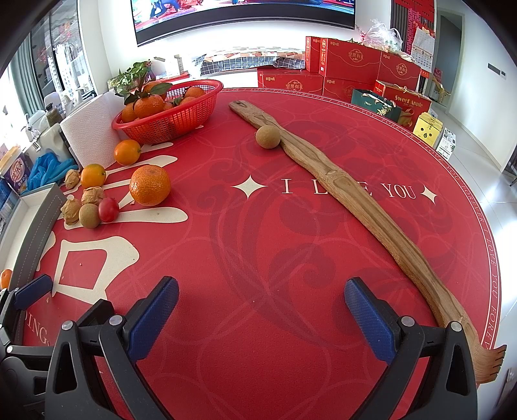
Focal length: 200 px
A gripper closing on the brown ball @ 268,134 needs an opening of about 2.5 centimeters.
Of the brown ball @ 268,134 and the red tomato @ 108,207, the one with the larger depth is the brown ball.
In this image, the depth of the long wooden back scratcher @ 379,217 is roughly 13.1 centimeters.
